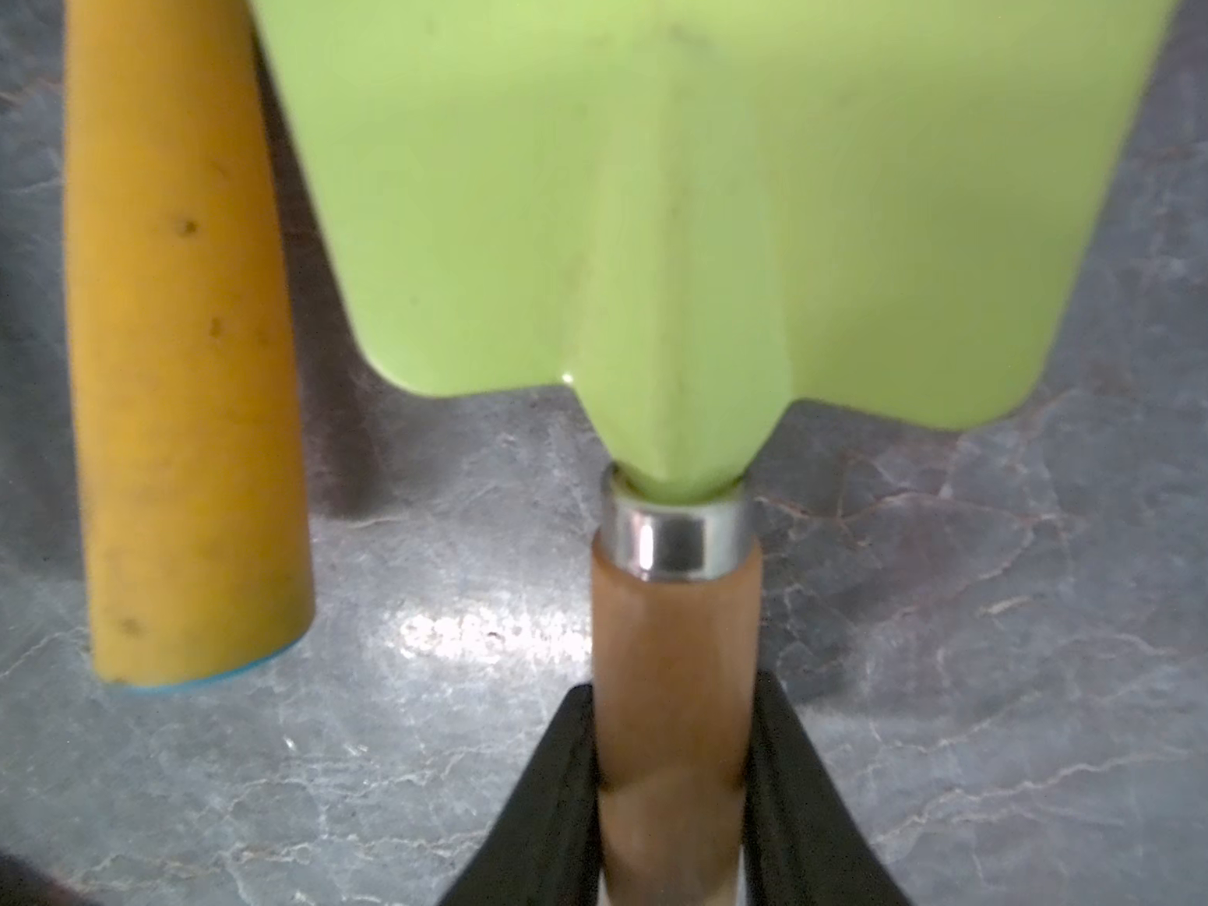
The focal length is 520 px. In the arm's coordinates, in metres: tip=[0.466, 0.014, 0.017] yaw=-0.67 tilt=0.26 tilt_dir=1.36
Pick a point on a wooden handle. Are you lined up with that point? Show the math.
Wooden handle: at (653, 745)
Spot straight below the gripper: (673, 722)
Gap right in the image ≈ 0.000 m
Gap up in the image ≈ 0.016 m, ignoring height (the point only appears below the landing spot because of the viewpoint)
Image right, in the arm's axes = (cos(yaw), sin(yaw)) = (cos(-0.67), sin(-0.67)) = (0.784, -0.621)
Image up, in the arm's axes = (-sin(yaw), cos(yaw)) = (0.621, 0.784)
Move = gap right × image right + gap up × image up = 0.000 × (0.784, -0.621) + 0.016 × (0.621, 0.784) = (0.010, 0.013) m
New position = tip + move = (0.466, 0.014) + (0.010, 0.013) = (0.476, 0.027) m
Distance to move = √(0.010² + 0.013²) = 0.016 m
Lined up (within 0.02 m)? 0.016 < 0.02, so yes
